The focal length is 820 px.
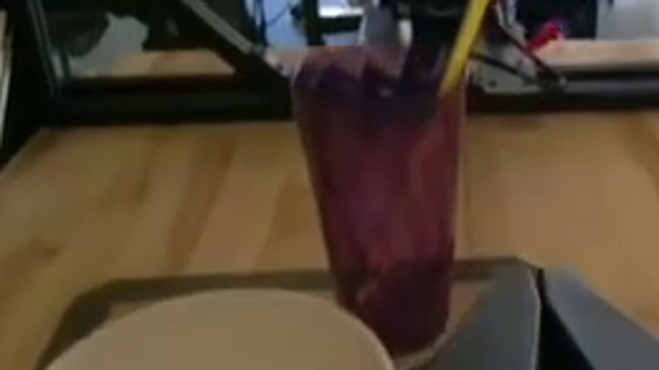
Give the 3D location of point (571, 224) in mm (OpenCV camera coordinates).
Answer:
(168, 27, 555)

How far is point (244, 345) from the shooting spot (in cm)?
39.4

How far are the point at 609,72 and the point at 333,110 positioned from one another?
1.474ft

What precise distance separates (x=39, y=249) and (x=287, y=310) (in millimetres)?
270

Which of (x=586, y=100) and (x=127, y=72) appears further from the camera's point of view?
(x=127, y=72)

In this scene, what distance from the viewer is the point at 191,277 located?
1.799 feet

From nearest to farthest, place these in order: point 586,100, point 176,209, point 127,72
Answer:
point 176,209 → point 586,100 → point 127,72

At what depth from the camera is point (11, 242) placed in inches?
24.02

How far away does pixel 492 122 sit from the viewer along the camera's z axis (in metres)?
0.71

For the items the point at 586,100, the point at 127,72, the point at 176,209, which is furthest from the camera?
the point at 127,72

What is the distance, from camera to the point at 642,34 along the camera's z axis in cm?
313.0

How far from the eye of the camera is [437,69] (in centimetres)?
42.1

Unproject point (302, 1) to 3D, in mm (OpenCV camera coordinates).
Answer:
(-78, -612, 2796)

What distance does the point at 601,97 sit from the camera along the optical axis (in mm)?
707

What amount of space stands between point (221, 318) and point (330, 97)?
4.48 inches

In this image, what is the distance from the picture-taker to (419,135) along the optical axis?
38.8 centimetres

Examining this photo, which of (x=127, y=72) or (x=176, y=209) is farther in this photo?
(x=127, y=72)

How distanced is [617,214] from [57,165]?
17.51 inches

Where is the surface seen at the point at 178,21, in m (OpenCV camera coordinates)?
(-0.121, -0.136, 0.714)

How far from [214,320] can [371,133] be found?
11.3 centimetres

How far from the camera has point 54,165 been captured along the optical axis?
71.0cm

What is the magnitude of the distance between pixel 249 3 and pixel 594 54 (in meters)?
1.16
